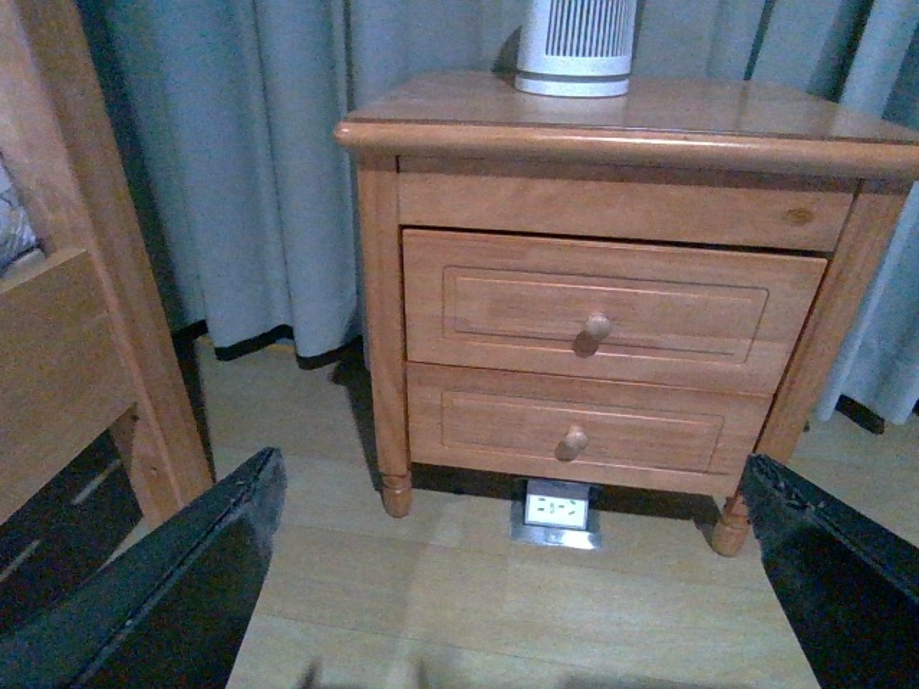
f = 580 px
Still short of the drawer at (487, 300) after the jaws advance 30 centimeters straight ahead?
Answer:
Yes.
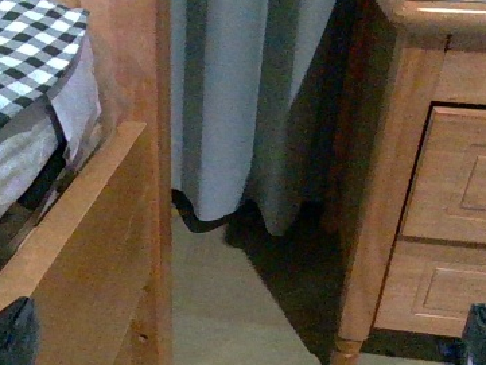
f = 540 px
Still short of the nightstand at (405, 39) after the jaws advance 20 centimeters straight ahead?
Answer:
Yes.
